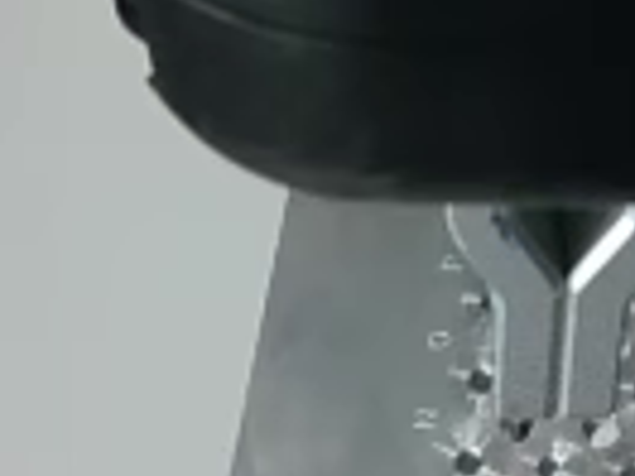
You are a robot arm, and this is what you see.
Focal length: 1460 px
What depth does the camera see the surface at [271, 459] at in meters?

0.36

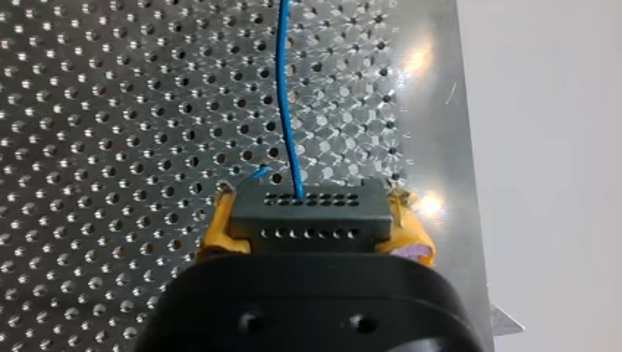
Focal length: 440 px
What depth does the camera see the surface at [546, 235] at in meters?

0.36

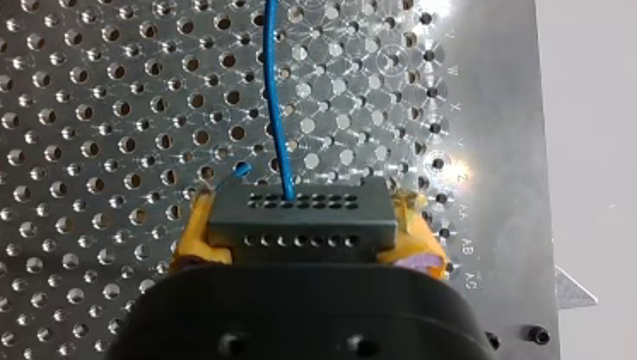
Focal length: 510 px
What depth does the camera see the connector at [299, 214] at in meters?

0.12

